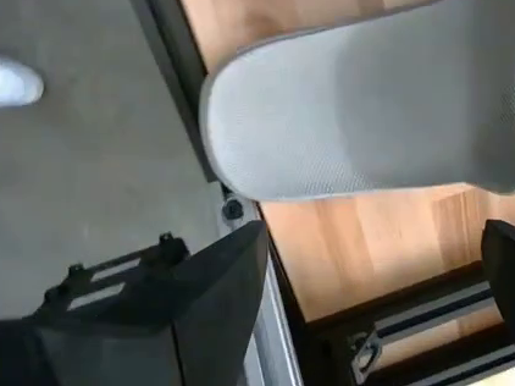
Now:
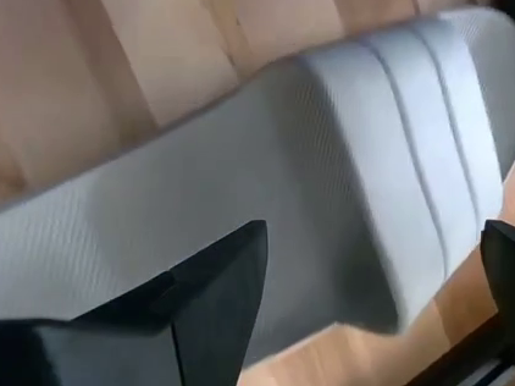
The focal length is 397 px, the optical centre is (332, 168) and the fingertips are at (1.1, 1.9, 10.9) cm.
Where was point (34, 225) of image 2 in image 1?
[308, 53]
